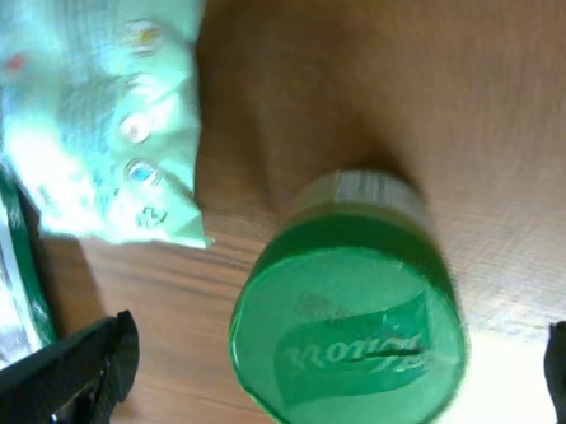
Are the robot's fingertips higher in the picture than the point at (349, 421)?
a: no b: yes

b

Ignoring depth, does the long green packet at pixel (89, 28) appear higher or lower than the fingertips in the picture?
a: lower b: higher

b

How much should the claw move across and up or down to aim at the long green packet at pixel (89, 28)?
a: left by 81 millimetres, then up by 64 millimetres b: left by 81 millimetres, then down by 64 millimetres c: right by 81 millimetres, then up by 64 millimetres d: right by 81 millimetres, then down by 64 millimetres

a

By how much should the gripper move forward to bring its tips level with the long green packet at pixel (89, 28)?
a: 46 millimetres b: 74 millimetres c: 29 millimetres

b

